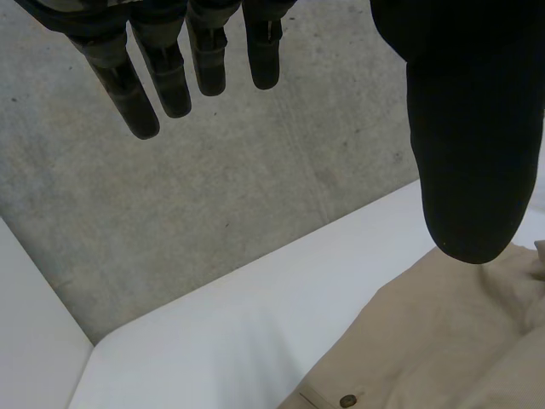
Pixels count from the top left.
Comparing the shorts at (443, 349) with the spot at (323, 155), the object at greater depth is the spot at (323, 155).
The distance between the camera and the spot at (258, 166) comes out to 70.3 cm.
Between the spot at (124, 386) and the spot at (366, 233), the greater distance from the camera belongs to the spot at (366, 233).
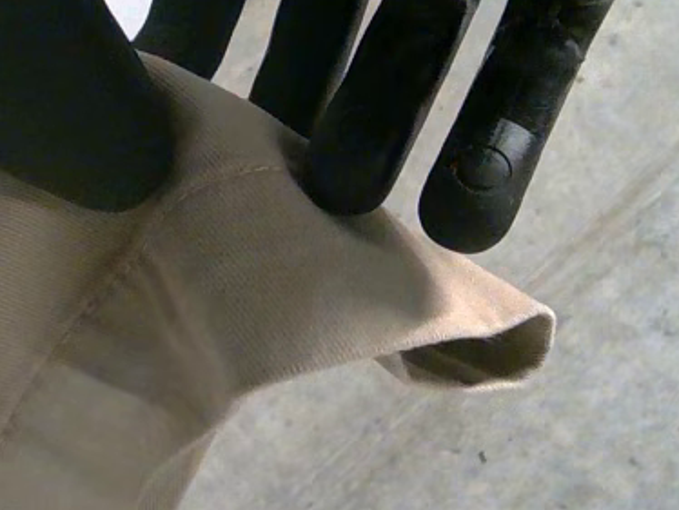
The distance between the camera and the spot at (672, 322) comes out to 68.6 cm.
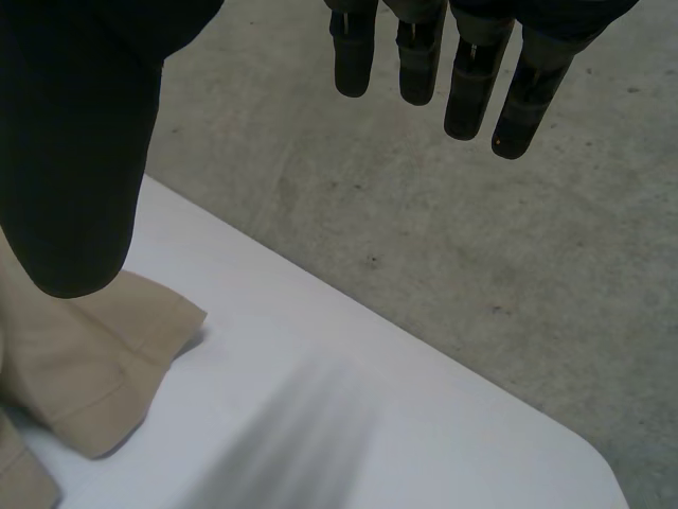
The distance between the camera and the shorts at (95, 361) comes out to 33.8 cm.
